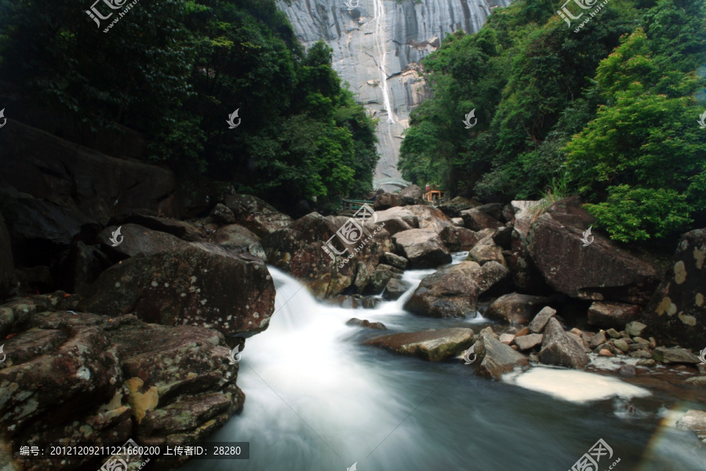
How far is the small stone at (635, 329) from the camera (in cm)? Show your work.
Edges: (625, 326), (646, 326)
Physical size ≈ 38.7 cm
Apparent size = 646 - 625 = 21 px
Focal length ≈ 370 px
Depth = focal length * physical size / apparent size = 370 * 38.7 / 21 = 681.9 cm
